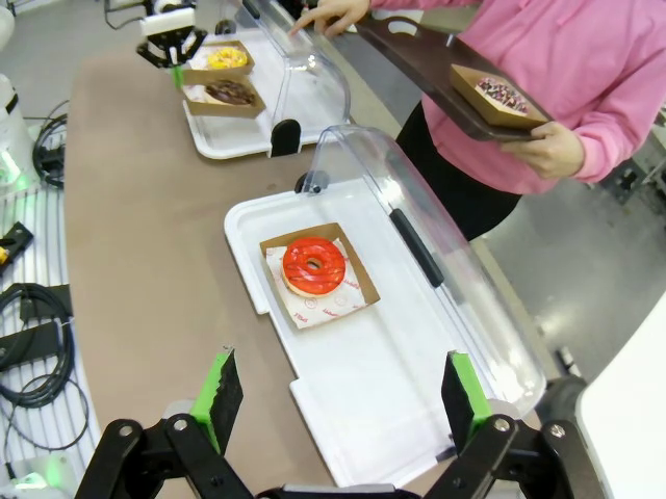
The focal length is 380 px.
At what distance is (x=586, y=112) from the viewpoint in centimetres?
52.9

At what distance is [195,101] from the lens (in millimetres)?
592

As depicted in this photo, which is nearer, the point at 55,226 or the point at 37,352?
the point at 37,352

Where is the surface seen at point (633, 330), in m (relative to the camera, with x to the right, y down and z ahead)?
(2.039, 0.494, 1.955)

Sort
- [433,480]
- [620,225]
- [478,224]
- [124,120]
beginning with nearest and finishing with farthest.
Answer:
1. [433,480]
2. [124,120]
3. [478,224]
4. [620,225]

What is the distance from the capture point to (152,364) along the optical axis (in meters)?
0.434

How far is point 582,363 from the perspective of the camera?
1.715 meters

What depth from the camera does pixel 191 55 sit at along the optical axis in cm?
54.7

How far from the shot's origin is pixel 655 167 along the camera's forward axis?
3.063m

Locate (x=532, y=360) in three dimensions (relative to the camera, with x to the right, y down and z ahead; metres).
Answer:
(0.228, 0.118, 0.380)

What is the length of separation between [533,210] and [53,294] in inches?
98.61

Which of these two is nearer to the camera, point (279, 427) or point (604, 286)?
point (279, 427)

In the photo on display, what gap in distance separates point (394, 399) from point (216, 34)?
0.915m

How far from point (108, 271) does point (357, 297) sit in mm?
368

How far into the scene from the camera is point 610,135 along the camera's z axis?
46.1 centimetres

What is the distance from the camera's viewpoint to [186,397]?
425mm

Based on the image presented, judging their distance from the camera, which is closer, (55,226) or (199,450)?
(199,450)

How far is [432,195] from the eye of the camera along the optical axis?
453mm

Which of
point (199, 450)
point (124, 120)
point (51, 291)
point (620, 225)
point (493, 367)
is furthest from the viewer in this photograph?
point (620, 225)

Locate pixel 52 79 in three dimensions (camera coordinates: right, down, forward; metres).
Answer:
(-1.829, -1.160, 1.759)

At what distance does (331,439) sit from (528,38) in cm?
69.4

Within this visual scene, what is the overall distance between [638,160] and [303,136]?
3.414 metres

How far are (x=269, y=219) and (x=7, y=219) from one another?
0.624m
